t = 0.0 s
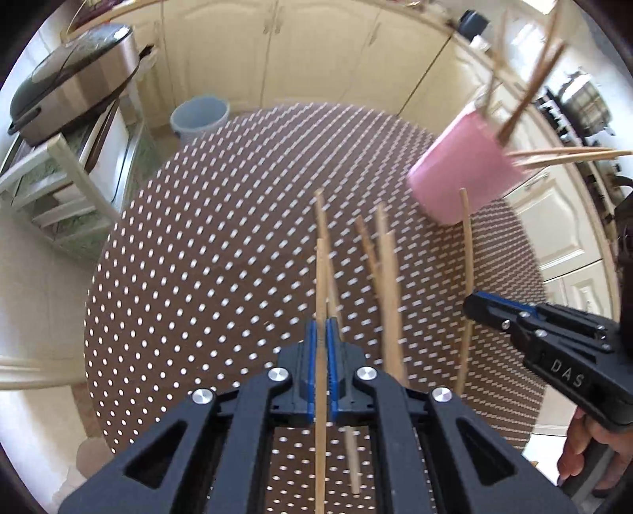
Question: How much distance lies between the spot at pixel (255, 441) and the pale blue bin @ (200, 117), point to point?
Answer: approx. 113.9 centimetres

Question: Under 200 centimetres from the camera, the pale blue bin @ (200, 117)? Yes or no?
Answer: yes

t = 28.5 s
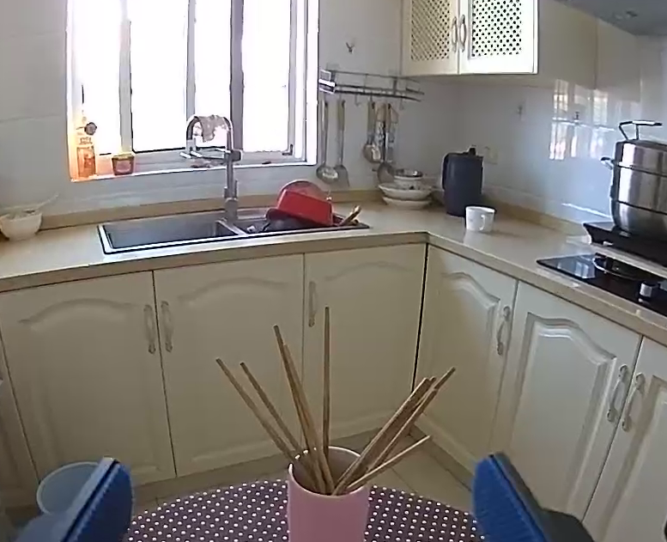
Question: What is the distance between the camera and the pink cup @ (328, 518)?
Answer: approx. 45.5 centimetres

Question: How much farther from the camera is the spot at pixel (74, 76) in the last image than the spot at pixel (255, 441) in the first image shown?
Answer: 152.9 centimetres

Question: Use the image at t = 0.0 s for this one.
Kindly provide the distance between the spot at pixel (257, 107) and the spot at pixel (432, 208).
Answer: approx. 114.9 centimetres

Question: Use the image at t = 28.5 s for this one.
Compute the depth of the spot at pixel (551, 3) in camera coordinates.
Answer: approx. 141.8 centimetres

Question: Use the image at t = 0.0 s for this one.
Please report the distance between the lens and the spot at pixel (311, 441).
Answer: approx. 14.1 centimetres

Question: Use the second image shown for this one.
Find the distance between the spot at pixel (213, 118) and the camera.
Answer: approx. 162.3 centimetres

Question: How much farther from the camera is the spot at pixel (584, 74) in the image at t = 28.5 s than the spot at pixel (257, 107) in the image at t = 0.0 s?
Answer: 55.6 centimetres

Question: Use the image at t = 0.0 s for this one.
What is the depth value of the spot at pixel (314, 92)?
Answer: approx. 100.1 centimetres

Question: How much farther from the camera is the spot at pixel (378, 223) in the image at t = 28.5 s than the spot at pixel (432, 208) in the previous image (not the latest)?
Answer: 149.2 centimetres

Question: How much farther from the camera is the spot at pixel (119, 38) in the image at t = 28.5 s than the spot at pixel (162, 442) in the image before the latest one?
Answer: 163.0 centimetres

